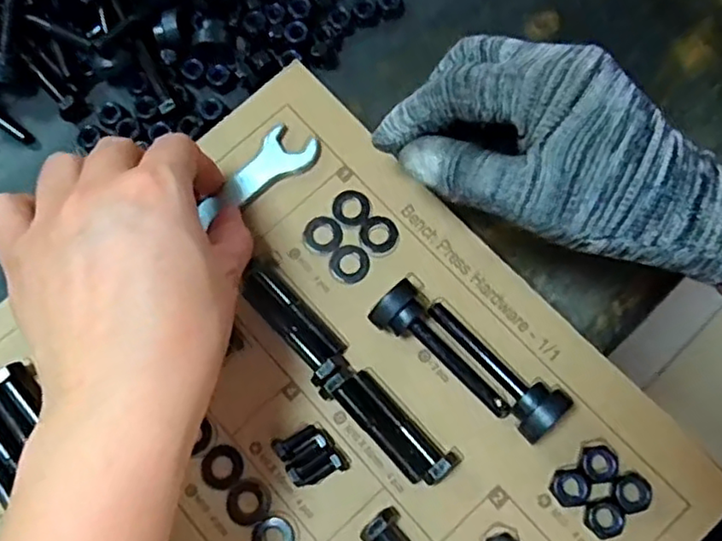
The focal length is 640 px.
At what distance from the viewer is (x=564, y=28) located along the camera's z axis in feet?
1.320

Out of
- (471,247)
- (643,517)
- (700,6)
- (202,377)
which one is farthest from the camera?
(700,6)

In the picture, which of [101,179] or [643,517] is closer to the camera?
[101,179]

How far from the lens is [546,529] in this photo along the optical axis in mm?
285

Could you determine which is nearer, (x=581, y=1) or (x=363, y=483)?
(x=363, y=483)

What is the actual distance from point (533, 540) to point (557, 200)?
0.150 metres

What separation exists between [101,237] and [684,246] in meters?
0.224

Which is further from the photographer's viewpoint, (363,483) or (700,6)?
(700,6)

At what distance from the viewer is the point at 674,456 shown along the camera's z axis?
286mm

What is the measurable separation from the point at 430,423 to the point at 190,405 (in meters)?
0.125

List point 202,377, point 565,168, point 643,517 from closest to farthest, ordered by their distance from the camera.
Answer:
1. point 202,377
2. point 565,168
3. point 643,517

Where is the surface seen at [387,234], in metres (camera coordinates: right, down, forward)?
(0.013, -0.018, 0.327)

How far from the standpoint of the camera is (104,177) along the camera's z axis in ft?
0.819

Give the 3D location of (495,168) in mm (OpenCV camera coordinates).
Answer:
(56, -42, 267)

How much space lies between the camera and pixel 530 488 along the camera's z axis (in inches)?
11.42

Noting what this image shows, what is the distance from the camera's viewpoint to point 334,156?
338mm

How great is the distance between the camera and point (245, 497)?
0.984 ft

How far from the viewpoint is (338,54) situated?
406mm

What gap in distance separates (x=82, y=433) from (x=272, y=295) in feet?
0.398

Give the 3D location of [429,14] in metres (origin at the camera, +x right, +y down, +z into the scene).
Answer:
(0.044, -0.164, 0.412)

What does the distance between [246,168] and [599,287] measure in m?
0.205

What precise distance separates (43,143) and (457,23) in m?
0.270

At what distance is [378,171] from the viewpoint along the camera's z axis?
33.5 cm
